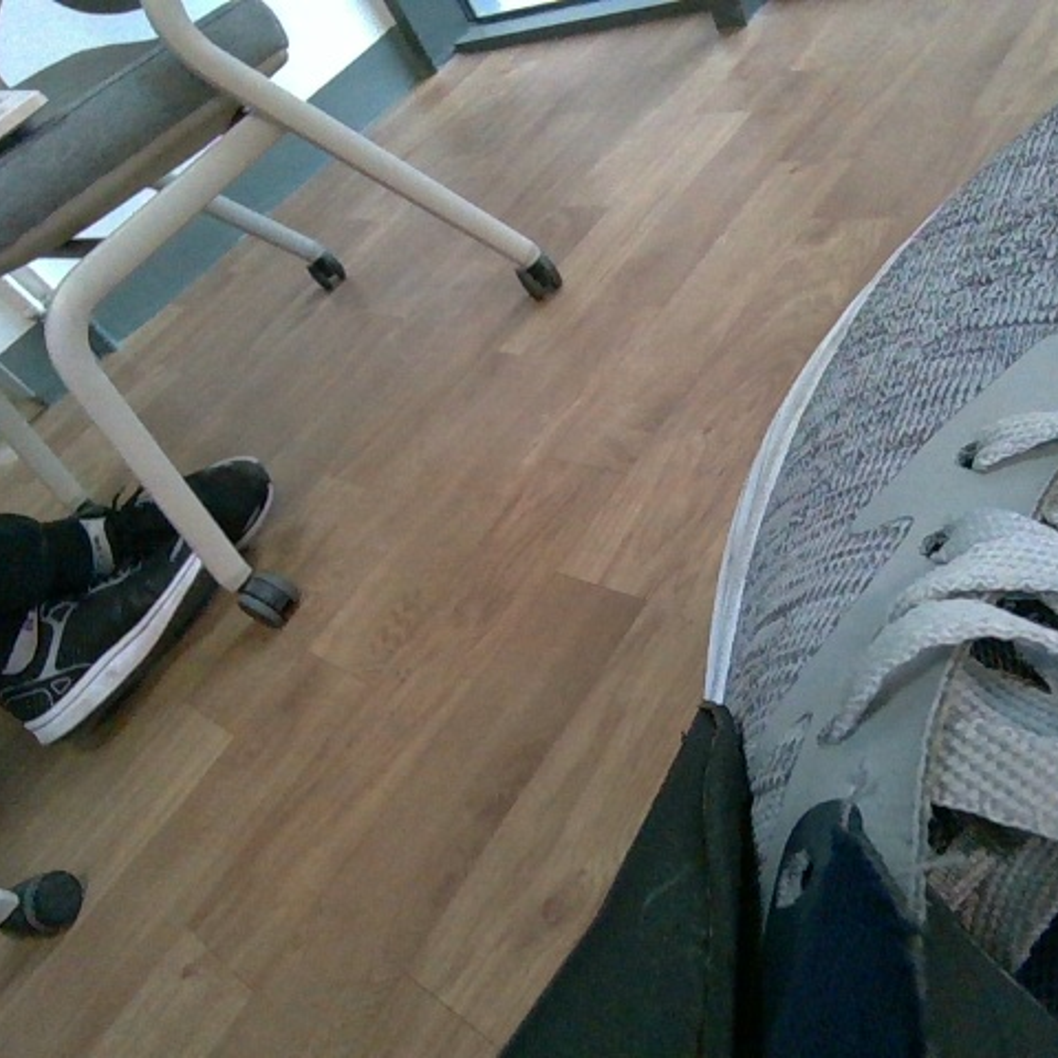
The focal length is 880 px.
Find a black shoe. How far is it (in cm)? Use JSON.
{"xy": [100, 640], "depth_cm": 93.0}
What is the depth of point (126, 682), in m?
1.009
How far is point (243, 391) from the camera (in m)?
1.409
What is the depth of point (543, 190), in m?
1.427
